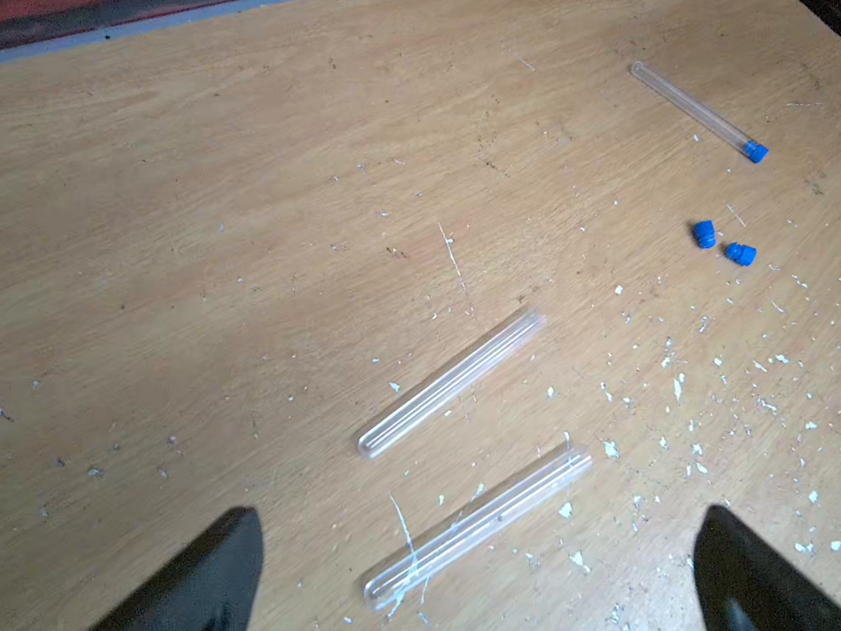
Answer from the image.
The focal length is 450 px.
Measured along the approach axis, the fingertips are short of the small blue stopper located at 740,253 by 30 centimeters.
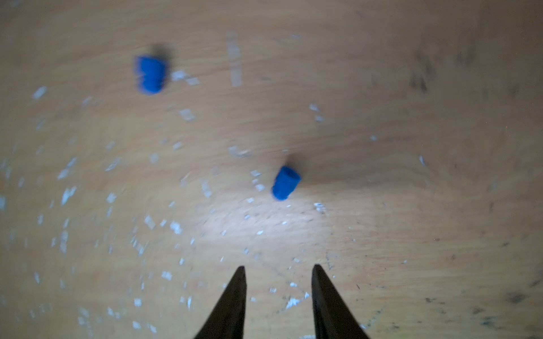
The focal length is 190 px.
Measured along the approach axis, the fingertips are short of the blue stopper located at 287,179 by 5 centimeters.
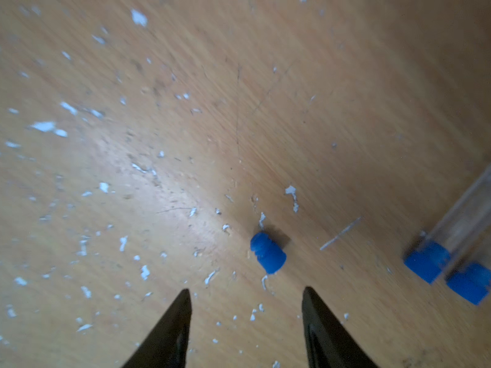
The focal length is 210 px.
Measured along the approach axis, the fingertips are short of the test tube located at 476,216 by 4 centimeters.
